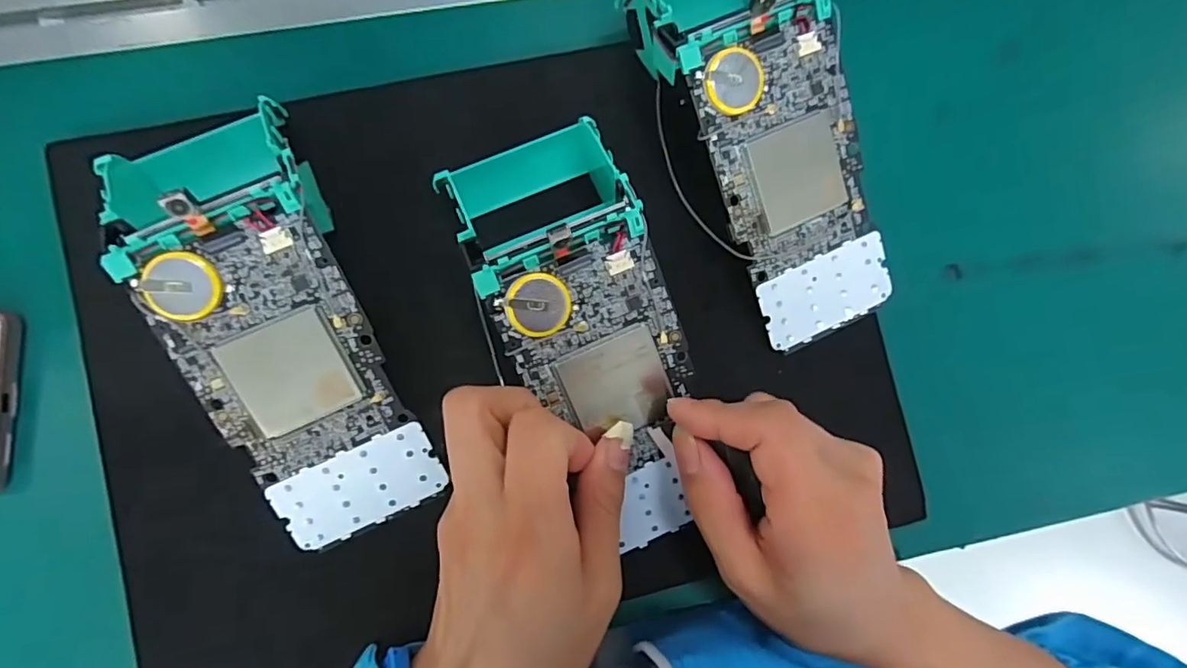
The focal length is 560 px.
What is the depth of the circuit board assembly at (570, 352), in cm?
23.5
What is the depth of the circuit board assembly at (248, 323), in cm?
22.5
